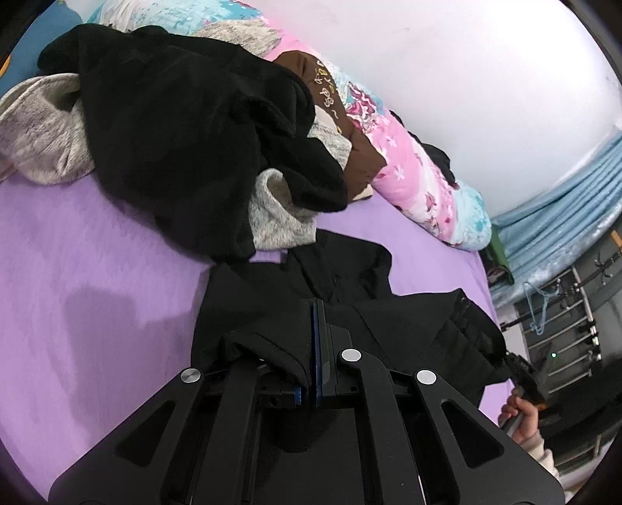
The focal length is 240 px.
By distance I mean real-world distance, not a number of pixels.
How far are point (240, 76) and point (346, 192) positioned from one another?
12.53 inches

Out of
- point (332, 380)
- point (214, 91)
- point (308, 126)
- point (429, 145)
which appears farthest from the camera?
point (429, 145)

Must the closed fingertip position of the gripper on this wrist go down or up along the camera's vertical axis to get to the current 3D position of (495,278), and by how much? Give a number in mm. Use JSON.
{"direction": "down", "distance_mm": 132}

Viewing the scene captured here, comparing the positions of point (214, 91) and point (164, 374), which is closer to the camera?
point (164, 374)

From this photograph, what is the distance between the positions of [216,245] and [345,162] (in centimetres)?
35.5

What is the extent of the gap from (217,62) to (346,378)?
532 millimetres

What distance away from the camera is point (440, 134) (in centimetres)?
97.0

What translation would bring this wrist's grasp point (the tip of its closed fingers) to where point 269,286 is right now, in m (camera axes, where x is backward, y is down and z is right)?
(-0.180, 0.010, -0.048)

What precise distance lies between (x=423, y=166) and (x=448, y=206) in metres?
0.211

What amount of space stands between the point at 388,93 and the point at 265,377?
1.130m

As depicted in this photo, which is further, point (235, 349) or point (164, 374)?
point (164, 374)

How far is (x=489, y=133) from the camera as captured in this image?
89.6 centimetres

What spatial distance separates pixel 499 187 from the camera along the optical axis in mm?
1172

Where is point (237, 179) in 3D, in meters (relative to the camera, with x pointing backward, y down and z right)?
(-0.255, -0.083, -0.078)

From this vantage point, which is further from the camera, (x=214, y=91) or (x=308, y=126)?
(x=308, y=126)

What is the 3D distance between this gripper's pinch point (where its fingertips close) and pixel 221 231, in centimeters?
16.5

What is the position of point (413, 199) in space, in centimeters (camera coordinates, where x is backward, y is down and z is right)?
(-76.6, -18.8, 37.7)

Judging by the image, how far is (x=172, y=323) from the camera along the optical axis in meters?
0.219

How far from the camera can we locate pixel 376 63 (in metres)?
0.726

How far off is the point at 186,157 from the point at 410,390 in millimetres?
289

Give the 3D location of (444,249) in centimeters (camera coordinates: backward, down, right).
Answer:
(-92.0, -1.3, 60.5)

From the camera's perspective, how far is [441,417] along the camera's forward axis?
44 millimetres

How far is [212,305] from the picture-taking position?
0.233 metres

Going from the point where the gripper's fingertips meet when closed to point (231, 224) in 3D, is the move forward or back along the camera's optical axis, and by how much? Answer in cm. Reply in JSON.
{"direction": "forward", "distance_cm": 12.6}

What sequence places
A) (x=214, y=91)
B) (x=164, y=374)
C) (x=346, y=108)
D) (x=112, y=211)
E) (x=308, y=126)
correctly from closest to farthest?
(x=164, y=374) < (x=112, y=211) < (x=214, y=91) < (x=308, y=126) < (x=346, y=108)

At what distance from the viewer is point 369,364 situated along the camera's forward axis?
70 millimetres

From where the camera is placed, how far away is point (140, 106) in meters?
0.196
